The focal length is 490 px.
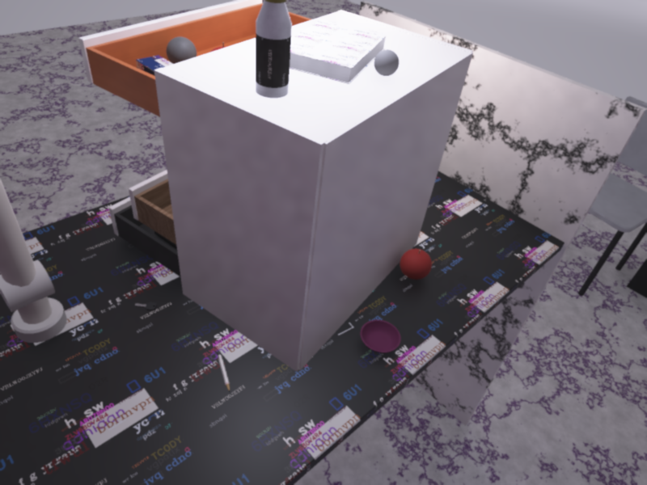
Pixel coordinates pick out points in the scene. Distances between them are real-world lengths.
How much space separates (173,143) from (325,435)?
542 mm

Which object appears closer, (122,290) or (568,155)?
(122,290)

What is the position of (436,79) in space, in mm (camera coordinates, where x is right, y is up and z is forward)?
(190, 274, 819)

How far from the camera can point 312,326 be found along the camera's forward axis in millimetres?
861

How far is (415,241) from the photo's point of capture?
1.206m

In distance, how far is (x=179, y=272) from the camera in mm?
1035

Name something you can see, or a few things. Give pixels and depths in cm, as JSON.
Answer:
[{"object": "bowl", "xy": [380, 336], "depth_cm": 98.7}, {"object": "book", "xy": [335, 50], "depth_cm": 77.9}, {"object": "ball", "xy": [386, 62], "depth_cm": 75.7}]

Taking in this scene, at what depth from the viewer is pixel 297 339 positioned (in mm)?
852

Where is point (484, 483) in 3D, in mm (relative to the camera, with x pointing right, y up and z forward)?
(575, -861, 1737)

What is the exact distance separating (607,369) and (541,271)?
45.07 inches

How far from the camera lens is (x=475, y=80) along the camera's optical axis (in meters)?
1.299

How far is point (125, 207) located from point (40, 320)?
314 mm

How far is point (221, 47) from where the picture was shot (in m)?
0.896

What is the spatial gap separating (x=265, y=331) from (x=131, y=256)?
0.400 meters

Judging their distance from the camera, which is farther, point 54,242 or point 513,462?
point 513,462

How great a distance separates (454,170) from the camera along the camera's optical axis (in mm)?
1465

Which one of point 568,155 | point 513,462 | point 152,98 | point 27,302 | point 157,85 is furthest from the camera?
point 513,462

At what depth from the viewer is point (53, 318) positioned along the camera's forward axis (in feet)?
2.962
